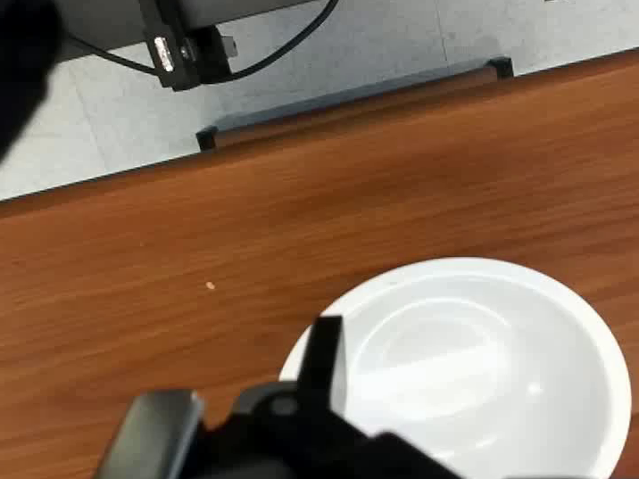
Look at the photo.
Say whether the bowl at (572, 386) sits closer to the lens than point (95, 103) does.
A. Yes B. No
A. Yes
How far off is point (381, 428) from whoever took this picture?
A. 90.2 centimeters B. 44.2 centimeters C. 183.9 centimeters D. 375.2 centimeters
B. 44.2 centimeters
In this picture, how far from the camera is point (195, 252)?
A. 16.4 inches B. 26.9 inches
A. 16.4 inches
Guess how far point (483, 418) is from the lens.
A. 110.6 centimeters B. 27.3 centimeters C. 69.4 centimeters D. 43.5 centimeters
D. 43.5 centimeters
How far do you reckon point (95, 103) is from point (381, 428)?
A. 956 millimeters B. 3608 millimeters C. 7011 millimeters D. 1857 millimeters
A. 956 millimeters
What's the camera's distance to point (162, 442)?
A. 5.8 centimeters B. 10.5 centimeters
B. 10.5 centimeters
